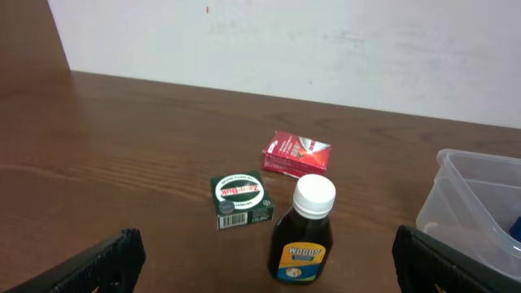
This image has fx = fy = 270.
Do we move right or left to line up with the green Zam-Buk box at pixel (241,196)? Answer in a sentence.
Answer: The lateral correction needed for the green Zam-Buk box at pixel (241,196) is to the left.
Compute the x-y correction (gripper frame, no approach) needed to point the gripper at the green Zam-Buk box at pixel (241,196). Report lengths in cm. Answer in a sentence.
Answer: To center the green Zam-Buk box at pixel (241,196) on the tool axis, the gripper moves 2.3 cm to the left and 11.0 cm down.
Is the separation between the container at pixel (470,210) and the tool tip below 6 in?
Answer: no
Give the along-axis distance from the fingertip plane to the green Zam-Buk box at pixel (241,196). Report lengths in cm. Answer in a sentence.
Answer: The fingertips would draw even with the green Zam-Buk box at pixel (241,196) after a forward move of 17.4 cm.
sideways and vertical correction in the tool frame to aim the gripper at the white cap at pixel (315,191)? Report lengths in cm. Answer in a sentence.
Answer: The alignment correction needed for the white cap at pixel (315,191) in gripper coordinates is 3.9 cm to the right and 4.2 cm down.
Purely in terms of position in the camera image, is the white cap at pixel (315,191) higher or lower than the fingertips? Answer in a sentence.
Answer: The white cap at pixel (315,191) is higher in the camera image.
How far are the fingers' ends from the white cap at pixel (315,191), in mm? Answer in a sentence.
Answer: The Euclidean distance from the gripper fingertips to the white cap at pixel (315,191) is 105 mm.
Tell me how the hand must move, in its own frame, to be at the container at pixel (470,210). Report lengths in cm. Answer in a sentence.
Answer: Measured from the fingertips in the gripper frame, the container at pixel (470,210) lies 17.4 cm to the right, 7.1 cm down and 10.2 cm forward.
